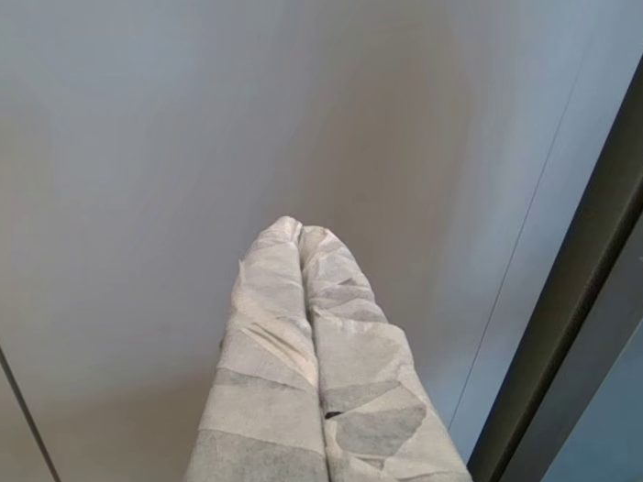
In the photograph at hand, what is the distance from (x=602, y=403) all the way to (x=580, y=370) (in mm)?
49

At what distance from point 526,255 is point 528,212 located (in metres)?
0.062

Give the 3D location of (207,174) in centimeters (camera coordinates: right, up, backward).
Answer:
(-7.1, 4.0, -36.0)

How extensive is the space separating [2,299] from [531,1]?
380 millimetres

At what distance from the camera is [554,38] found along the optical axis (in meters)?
0.447

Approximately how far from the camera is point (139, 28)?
29.0 cm

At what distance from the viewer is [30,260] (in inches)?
13.01

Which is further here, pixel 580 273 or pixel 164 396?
pixel 580 273

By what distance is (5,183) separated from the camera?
29.7cm

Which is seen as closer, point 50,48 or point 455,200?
point 50,48

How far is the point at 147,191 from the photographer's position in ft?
1.131

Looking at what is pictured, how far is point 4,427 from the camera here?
39.5 cm

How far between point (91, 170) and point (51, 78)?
2.18 inches

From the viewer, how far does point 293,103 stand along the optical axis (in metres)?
0.362

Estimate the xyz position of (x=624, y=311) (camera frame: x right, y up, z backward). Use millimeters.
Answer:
(289, -70, -626)

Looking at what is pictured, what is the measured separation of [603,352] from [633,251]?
4.62 inches

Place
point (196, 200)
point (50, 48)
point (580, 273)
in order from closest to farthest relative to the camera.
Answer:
point (50, 48)
point (196, 200)
point (580, 273)

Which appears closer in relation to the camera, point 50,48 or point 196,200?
point 50,48

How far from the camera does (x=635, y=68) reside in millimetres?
518

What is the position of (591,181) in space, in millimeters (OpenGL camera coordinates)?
(252, 55, -617)

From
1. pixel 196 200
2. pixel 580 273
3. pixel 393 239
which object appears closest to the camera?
pixel 196 200

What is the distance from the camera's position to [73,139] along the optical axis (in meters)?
0.304

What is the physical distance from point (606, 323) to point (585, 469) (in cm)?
31.7
